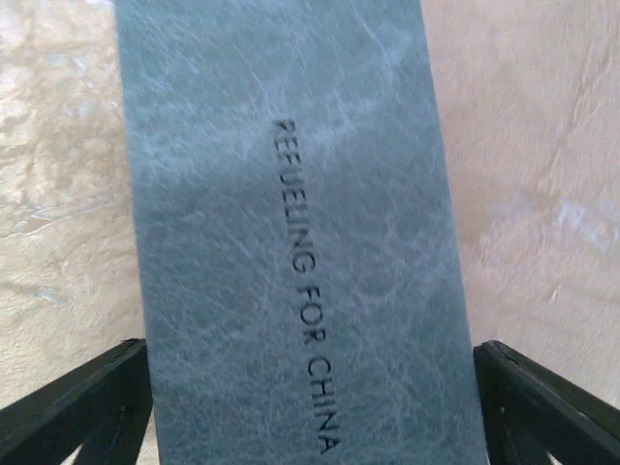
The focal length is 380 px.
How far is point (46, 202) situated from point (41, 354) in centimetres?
4.3

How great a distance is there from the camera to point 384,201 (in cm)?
7.6

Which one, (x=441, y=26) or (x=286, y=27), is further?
(x=441, y=26)

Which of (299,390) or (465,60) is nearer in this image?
(299,390)

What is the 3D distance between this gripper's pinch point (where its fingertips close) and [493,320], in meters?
0.056

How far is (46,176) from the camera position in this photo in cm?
10.8

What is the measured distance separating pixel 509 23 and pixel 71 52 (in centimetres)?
13.3

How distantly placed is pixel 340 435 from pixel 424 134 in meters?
0.062

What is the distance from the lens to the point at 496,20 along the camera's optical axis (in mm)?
117

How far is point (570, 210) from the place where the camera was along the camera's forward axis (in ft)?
0.375

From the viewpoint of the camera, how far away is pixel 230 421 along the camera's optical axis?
73 millimetres

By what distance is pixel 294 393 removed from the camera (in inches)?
2.88

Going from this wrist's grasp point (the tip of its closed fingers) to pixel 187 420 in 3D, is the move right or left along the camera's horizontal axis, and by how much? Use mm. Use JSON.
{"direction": "left", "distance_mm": 24}

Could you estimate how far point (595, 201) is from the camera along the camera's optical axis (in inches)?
4.52

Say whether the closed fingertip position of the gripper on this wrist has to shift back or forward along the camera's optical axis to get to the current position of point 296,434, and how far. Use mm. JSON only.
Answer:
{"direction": "back", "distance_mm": 23}

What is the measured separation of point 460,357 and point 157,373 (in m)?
0.060

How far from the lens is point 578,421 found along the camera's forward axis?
60mm

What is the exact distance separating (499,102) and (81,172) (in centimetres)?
12.6

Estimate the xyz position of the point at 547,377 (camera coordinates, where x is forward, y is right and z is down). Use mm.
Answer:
(72, 46, 28)

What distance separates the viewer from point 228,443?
72 millimetres

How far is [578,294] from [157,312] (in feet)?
0.385

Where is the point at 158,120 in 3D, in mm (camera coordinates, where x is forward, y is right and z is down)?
(76, -31, -22)

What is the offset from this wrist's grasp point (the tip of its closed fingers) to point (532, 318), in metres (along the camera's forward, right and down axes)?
(0.016, 0.065, -0.007)

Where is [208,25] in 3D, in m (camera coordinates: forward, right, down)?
(0.077, -0.021, -0.042)

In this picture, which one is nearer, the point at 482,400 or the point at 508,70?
the point at 482,400
